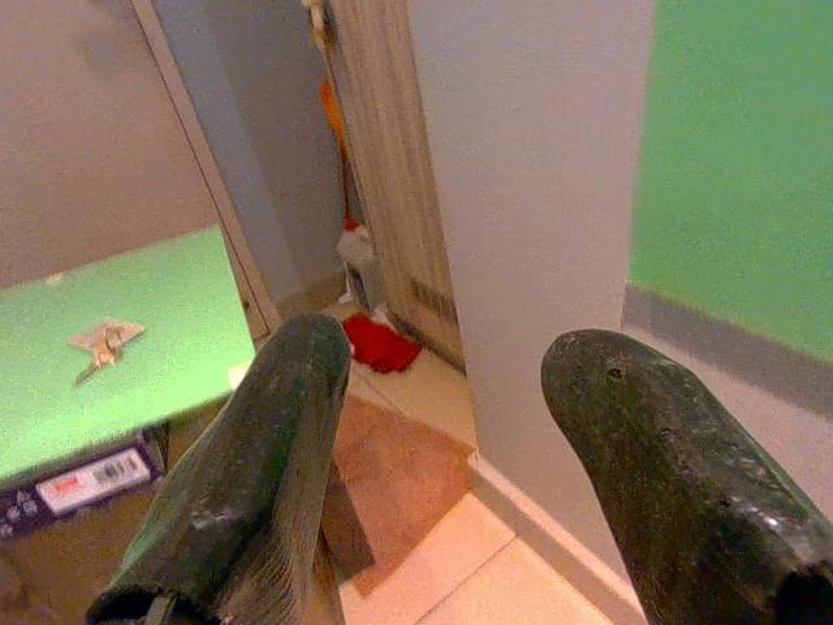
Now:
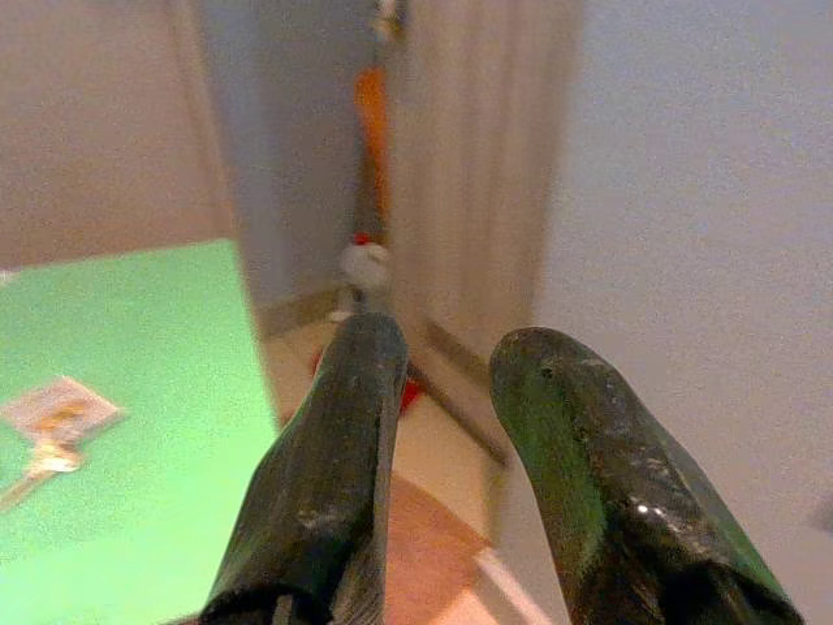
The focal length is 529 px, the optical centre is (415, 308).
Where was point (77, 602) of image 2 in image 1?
[129, 410]
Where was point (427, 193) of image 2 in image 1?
[385, 169]
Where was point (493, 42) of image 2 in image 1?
[401, 35]
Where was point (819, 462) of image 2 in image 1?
[612, 284]
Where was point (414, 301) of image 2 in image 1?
[395, 266]
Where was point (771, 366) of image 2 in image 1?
[572, 224]
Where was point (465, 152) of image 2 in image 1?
[403, 129]
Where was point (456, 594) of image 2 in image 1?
[455, 496]
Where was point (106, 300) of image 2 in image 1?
[132, 275]
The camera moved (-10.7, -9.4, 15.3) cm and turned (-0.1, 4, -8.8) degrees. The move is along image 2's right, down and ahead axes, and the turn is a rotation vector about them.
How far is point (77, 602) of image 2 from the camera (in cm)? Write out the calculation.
In image 1: (129, 410)
Lens distortion: small
Corrected for the turn = (129, 410) rotated by (0.1, -4, 8.8) degrees = (67, 364)
Parallax in y = 364 - 602 = -238 px
Pixels from centre = 364 - 308 = 56 px
Depth = (focal length * move down - pixels from centre * move ahead) / parallax = (529 * (-9.4) - 56 * 15.3) / (-238) = (-4972.6 - 856.8) / (-238) = -5829.4 / (-238) = 24.5 cm
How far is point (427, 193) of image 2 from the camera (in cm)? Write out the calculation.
In image 1: (385, 169)
Lens distortion: small
Corrected for the turn = (385, 169) rotated by (0.1, -4, 8.8) degrees = (370, 162)
Parallax in x = 370 - 427 = -57 px
Pixels from centre = 370 - 415 = -45 px
Depth = (focal length * move right - pixels from centre * move ahead) / parallax = (529 * (-10.7) - (-45) * 15.3) / (-57) = (-5660.3 - (-688.5)) / (-57) = -4971.8 / (-57) = 87.2 cm
